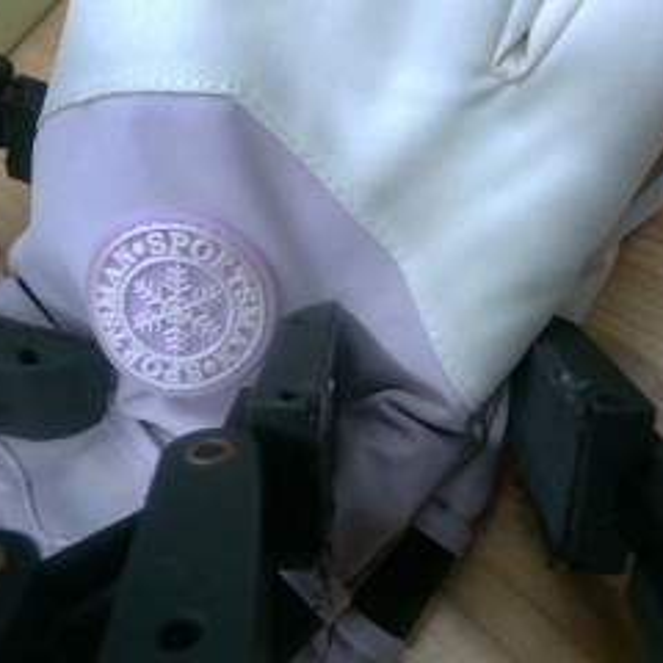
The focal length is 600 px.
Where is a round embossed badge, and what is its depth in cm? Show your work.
Position in the image: (180, 283)
Opposite edges: (92, 305), (272, 305)
Span in pixels = 272 - 92 = 180 px
Physical span ~ 2.7 cm
Depth = focal length * physical span / span in pixels = 600 * 2.7 / 180 = 9.0 cm
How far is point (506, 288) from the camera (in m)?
0.082
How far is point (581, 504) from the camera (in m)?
0.072
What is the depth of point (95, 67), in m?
0.085
